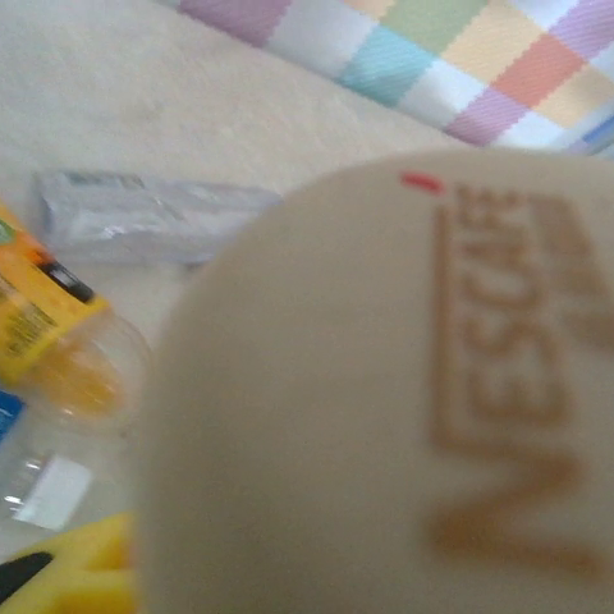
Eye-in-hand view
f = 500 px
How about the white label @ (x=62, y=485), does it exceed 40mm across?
No
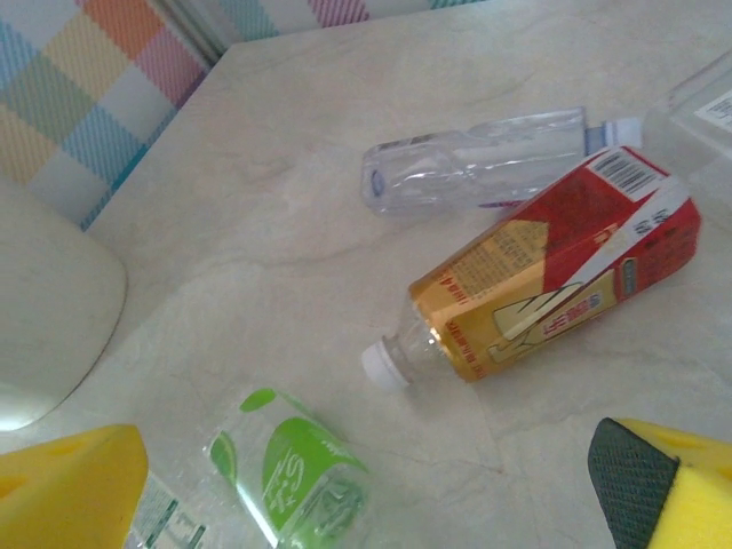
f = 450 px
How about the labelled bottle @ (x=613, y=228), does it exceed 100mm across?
No
